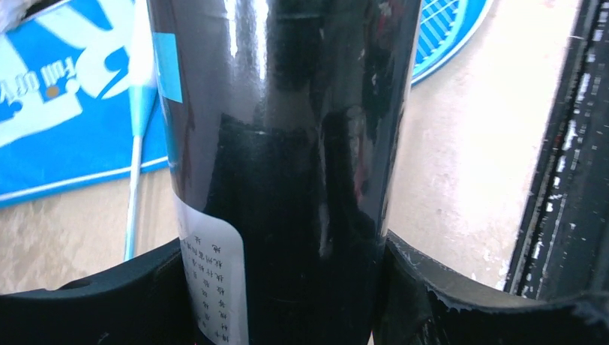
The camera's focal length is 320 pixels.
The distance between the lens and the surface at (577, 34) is 0.258 metres.
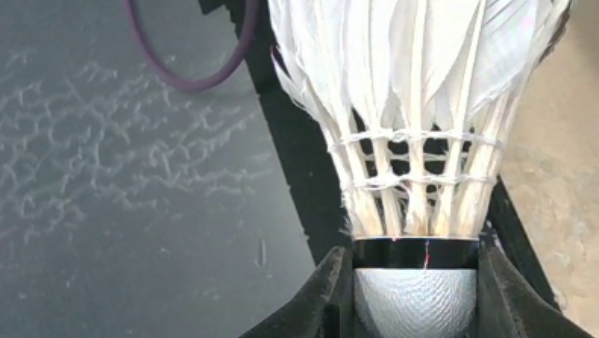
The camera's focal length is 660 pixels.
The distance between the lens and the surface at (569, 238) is 0.349 metres.
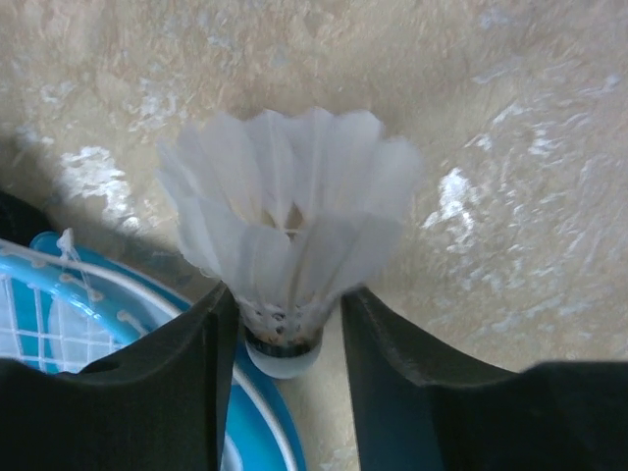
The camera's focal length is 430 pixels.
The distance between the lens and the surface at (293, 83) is 0.132 metres.
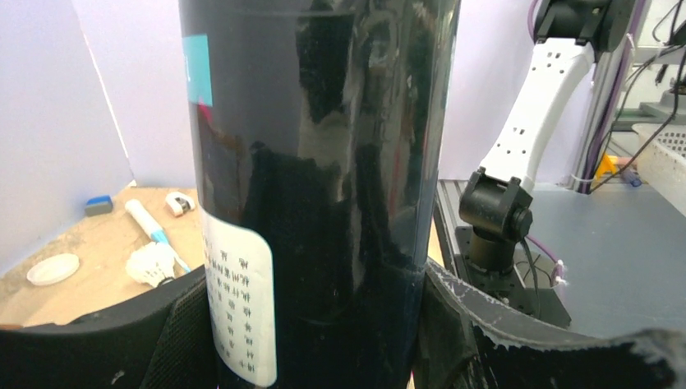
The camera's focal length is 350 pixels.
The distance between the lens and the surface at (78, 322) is 0.074 metres.
